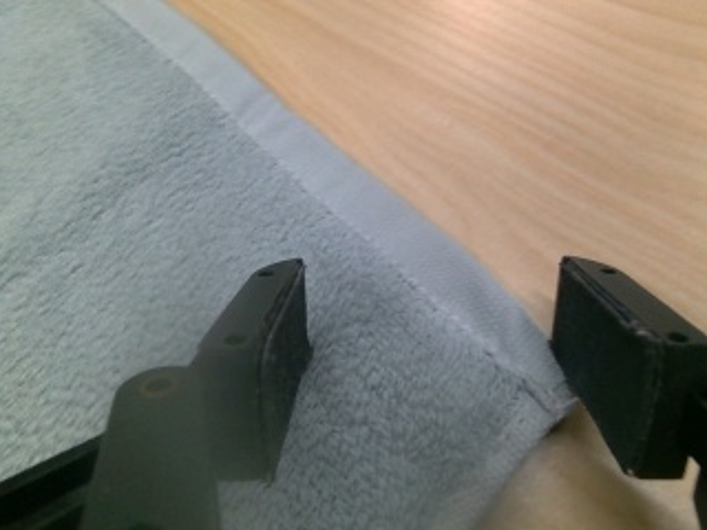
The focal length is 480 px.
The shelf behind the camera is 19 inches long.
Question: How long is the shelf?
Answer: 19 inches

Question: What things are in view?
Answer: A grey-blue towel, a wooden surface and black gripper jaws.

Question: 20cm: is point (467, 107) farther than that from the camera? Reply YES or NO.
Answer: NO.

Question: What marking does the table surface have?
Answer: It has a light wood grain pattern.

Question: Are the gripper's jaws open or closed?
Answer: The gripper's jaws are open.

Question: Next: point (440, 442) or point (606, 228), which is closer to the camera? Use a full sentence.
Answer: Of point (606, 228) and point (440, 442), the one nearer the lens is point (440, 442).

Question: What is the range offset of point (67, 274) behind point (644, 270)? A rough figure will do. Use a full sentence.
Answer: The depth gap between point (644, 270) and the farther point (67, 274) is 2cm.

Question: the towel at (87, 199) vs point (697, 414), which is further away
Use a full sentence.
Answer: In terms of distance to the camera, between the towel at (87, 199) and point (697, 414) the larger belongs to the towel at (87, 199).

